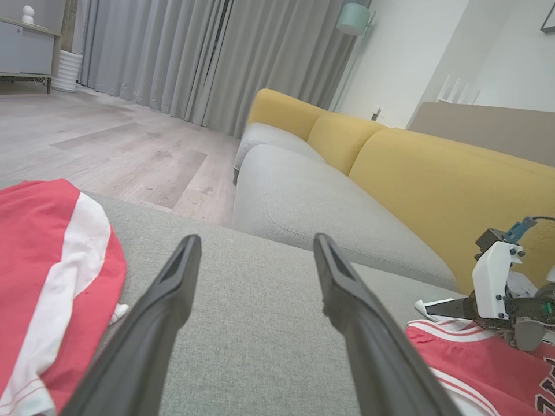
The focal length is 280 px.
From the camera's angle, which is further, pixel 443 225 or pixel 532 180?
pixel 443 225

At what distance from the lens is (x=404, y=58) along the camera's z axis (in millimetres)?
2172

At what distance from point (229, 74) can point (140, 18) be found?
3.683 ft

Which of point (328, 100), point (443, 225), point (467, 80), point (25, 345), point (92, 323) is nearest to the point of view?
point (25, 345)

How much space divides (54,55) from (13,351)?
2955mm

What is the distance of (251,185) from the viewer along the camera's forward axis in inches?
37.40

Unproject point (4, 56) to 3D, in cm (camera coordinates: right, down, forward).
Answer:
(-178.5, -100.3, 168.3)

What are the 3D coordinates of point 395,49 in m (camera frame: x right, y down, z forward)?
(0.945, -1.275, 2.380)

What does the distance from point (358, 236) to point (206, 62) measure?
3270 millimetres

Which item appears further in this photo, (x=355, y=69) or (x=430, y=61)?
(x=355, y=69)

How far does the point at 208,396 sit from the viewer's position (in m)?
0.181

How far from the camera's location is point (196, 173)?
1782 millimetres

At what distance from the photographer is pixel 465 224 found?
857 millimetres

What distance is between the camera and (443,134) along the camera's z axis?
156.8 cm

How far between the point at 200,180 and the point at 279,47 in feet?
7.872

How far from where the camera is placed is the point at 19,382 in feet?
0.422

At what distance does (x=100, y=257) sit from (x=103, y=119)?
7.770 feet

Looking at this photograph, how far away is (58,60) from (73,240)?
2.898 metres

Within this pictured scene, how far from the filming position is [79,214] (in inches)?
10.20

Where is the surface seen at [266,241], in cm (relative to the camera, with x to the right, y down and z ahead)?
(-1.9, 5.5, 46.4)

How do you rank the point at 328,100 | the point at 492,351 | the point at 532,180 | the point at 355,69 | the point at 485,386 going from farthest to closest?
the point at 328,100
the point at 355,69
the point at 532,180
the point at 492,351
the point at 485,386

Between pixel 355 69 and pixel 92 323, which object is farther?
pixel 355 69

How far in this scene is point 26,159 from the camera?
113.6 centimetres
